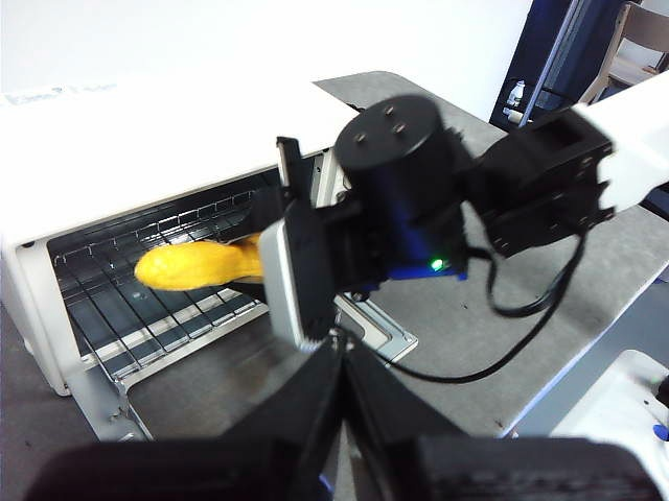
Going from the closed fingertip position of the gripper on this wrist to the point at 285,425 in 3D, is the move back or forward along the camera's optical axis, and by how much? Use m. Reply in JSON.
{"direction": "back", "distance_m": 0.041}

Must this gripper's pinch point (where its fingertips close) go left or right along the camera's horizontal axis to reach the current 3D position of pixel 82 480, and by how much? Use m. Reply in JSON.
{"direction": "left", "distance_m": 0.029}

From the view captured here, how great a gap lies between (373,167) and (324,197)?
253mm

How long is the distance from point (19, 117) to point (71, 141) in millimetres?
57

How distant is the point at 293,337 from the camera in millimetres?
256

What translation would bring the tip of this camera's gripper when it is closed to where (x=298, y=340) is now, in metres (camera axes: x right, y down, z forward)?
(-0.025, 0.019, 0.133)

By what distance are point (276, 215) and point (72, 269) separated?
0.34m

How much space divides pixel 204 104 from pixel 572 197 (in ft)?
1.12

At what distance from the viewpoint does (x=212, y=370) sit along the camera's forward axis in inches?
18.23

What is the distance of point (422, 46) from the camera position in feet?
3.83

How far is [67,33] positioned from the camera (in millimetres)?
639

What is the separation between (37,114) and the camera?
0.40 meters

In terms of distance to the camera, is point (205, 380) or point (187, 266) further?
point (205, 380)

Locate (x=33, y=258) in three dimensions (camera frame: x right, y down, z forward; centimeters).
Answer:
(-20.5, 0.5, 31.7)

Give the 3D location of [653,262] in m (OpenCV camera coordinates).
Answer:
(0.485, 0.018, 0.743)

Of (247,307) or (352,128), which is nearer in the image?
(352,128)

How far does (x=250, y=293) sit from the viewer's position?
33.0 centimetres

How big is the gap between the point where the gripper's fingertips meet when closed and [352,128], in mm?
178

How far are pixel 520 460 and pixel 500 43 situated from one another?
155.0cm

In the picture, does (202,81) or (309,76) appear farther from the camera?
(309,76)

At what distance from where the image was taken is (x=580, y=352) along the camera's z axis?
57.5 cm

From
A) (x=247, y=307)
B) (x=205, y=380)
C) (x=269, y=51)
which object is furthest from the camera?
(x=269, y=51)

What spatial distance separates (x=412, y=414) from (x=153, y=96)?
17.75 inches

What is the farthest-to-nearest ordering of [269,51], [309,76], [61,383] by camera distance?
1. [309,76]
2. [269,51]
3. [61,383]

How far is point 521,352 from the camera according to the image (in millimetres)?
556

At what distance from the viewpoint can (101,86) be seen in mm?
453

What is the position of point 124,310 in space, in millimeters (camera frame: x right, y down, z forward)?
(-220, 60, 482)
